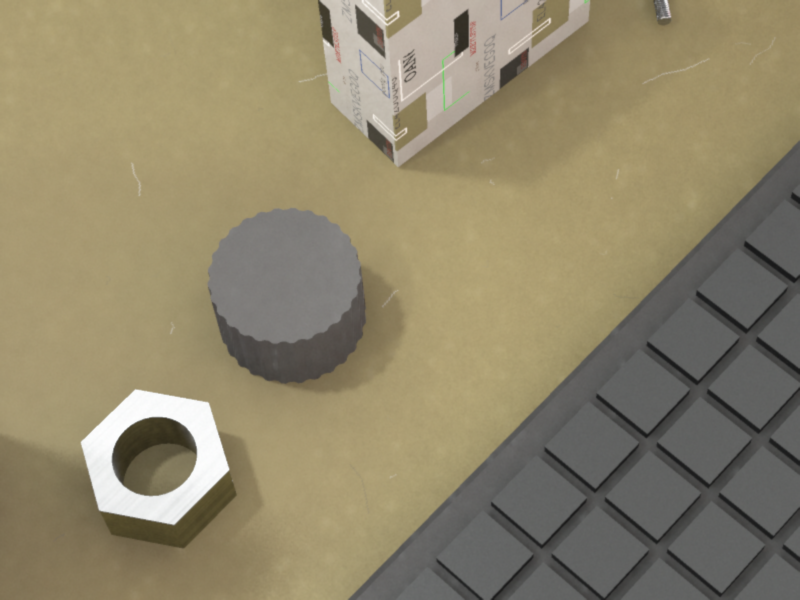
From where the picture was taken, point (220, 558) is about 462 mm away.
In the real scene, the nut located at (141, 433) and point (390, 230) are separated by 87 mm, point to point.
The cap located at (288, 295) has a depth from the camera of 467 mm.
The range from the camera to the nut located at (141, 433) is 467 mm.
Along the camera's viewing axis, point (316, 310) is 465 mm out.
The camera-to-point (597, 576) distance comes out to 438 mm.
